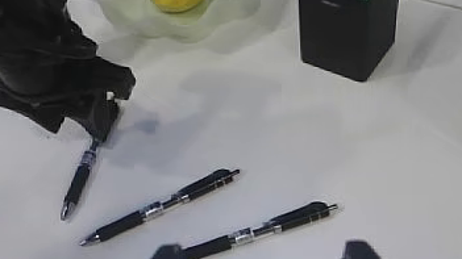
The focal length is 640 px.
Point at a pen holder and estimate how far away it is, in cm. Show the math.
Position in the image: (346, 33)
Edge pixels: (299, 6), (397, 16)
Size in the image = √((397 - 299)² + (16 - 6)²) = 99 px
Real size ≈ 10.1 cm
Distance from the camera = focal length × real size / size in the image = 640 × 10.1 / 99 = 65.3 cm
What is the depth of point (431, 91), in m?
0.62
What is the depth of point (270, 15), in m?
0.73
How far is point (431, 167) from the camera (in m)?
0.56
